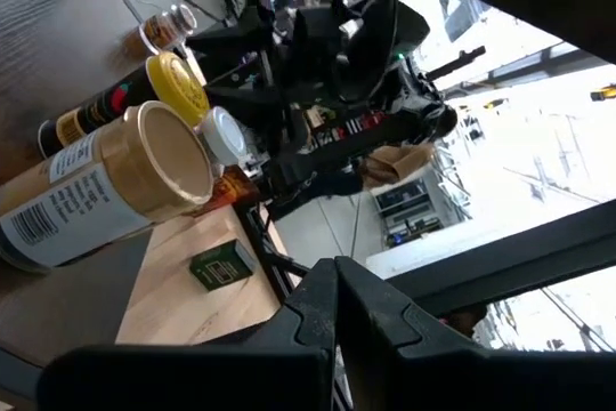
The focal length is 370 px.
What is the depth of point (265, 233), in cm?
82.8
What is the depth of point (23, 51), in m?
0.28
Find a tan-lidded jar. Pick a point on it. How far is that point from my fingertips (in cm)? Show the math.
Where the fingertips would meet: at (329, 273), depth ≈ 11.0 cm
Tan-lidded jar: at (127, 178), depth ≈ 17.6 cm
Ahead = object depth − fingertip depth = 17.6 − 11.0 = 6.6 cm
Right of the fingertips ≈ -9.1 cm
Down from the fingertips ≈ -3.3 cm
Distance = √(ahead² + right² + down²) = √(6.6² + (-9.1)² + (-3.3)²) = 11.7 cm
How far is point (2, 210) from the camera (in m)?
0.20
